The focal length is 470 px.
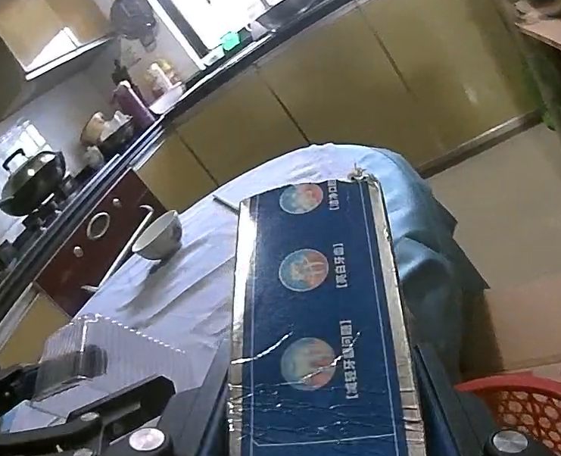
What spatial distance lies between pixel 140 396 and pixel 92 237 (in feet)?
3.751

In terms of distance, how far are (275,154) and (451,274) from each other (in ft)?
4.605

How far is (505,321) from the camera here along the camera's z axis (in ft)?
1.685

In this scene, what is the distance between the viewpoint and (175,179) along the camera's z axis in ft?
5.541

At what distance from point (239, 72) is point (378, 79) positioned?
1.649ft

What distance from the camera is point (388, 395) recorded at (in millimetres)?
94

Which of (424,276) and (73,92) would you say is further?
(73,92)

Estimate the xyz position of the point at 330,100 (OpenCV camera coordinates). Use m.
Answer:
(0.176, -0.460, 1.630)

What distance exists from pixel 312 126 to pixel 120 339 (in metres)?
1.561

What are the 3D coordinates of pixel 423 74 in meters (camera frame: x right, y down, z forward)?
(0.493, -0.539, 1.512)

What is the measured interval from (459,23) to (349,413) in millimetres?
1600

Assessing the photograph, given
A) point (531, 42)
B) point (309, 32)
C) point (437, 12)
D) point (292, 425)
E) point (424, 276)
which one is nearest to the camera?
point (292, 425)

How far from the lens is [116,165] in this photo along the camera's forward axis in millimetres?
1443

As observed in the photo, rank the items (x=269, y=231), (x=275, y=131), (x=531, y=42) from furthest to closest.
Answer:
(x=275, y=131) > (x=531, y=42) > (x=269, y=231)

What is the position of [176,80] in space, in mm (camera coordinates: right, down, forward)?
(-525, -723, 2186)

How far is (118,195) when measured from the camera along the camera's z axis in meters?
1.386

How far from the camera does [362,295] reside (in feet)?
0.371

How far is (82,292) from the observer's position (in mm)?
1126

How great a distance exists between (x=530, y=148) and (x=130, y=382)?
160.6 centimetres

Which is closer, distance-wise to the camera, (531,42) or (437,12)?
(531,42)

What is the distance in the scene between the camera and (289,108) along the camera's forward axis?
1.676 m

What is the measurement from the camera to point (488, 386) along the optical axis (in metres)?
0.328

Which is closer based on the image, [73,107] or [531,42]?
[531,42]
